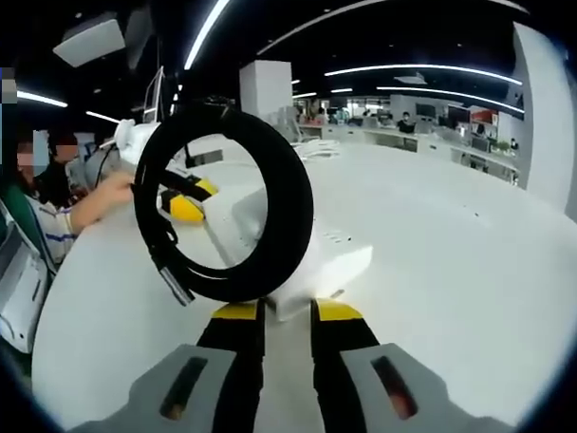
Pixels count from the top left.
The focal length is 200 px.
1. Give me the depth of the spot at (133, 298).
approx. 132 millimeters
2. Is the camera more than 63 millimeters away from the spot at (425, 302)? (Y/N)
Y
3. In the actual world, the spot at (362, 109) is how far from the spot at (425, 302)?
approx. 5612 millimeters
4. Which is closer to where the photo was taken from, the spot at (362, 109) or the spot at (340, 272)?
the spot at (340, 272)
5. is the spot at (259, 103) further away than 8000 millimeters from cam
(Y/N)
N
